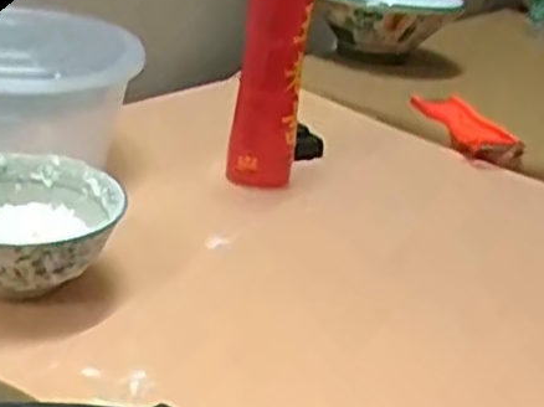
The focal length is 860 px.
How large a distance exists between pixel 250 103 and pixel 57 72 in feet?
0.59

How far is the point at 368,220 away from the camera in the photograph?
71.1 cm

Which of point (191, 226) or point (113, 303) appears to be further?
point (191, 226)

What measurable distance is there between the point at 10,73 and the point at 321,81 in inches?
20.33

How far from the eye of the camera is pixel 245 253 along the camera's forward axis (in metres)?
0.68

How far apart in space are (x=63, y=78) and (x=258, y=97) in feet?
0.59

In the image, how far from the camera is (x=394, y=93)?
1049 mm

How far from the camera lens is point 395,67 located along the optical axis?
138.6 centimetres

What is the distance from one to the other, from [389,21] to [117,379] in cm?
81.1

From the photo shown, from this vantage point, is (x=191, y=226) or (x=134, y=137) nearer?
(x=191, y=226)

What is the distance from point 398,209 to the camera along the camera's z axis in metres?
0.73

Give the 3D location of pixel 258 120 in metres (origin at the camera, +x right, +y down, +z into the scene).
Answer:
(-0.012, -0.077, 0.805)

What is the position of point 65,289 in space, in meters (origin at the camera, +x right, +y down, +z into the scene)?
(-0.142, 0.059, 0.582)

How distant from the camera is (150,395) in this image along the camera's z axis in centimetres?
50.4

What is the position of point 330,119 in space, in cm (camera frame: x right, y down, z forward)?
(6.5, -9.3, 95.5)

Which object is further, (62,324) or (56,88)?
(56,88)

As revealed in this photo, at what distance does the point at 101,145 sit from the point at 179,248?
0.18m

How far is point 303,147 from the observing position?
918 mm

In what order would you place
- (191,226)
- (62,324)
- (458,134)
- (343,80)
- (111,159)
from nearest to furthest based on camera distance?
(62,324), (191,226), (111,159), (458,134), (343,80)

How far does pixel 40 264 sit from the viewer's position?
0.54 metres

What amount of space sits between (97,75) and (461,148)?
43.8 cm

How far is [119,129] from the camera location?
2.667 ft

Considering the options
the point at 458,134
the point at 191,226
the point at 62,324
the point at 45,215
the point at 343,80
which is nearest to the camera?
the point at 62,324
